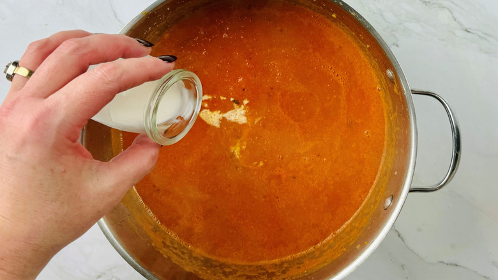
Edge to edge, the gold ring spans 2.1 centimeters.
Edge to edge, the glass jar spans 4.7 centimeters.
The estimated length of the glass jar is 8.2 centimeters.
Measured point to point, the glass jar at (x=157, y=107) and the gold ring at (x=16, y=70) are 10.0 centimeters apart.
Depth-wise, of the glass jar and the pot handle, the nearer is the glass jar.
